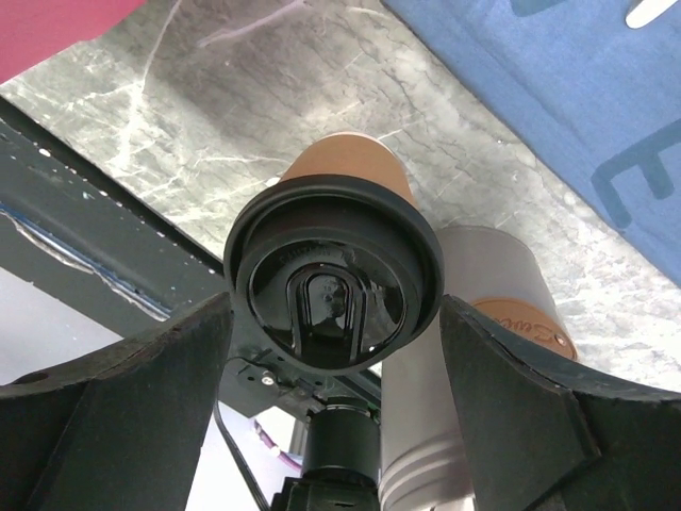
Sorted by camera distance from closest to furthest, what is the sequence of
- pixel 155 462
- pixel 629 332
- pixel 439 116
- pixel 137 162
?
pixel 155 462, pixel 439 116, pixel 137 162, pixel 629 332

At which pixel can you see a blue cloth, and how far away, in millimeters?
[533, 85], 199 millimeters

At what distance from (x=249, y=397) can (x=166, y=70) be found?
0.888ft

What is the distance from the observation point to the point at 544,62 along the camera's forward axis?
0.19m

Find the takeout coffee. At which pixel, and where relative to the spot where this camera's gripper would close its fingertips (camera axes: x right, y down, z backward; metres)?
(336, 273), offset (0.001, -0.011, -0.001)

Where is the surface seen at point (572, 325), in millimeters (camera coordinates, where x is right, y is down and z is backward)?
(160, 51, -296)

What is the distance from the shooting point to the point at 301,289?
0.515 ft

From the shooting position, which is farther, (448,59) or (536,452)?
(448,59)

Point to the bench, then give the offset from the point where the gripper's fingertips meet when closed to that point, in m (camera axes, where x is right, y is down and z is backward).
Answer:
(213,95), offset (-0.066, -0.102, -0.071)

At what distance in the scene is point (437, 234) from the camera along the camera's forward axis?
10.07 inches

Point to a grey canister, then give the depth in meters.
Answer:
[484, 264], 0.224 meters

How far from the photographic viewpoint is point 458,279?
219 millimetres

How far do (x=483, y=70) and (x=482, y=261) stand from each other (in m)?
0.10

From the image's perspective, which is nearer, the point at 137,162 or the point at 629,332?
the point at 137,162

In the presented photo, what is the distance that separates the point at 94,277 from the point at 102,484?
26.5 centimetres

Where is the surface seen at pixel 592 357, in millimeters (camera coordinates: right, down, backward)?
(185, 79, -314)

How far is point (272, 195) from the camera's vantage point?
5.95 inches

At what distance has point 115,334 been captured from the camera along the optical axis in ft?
1.11

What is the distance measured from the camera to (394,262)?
0.14 m

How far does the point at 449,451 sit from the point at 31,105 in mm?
277

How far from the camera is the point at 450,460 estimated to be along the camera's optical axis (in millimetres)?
148
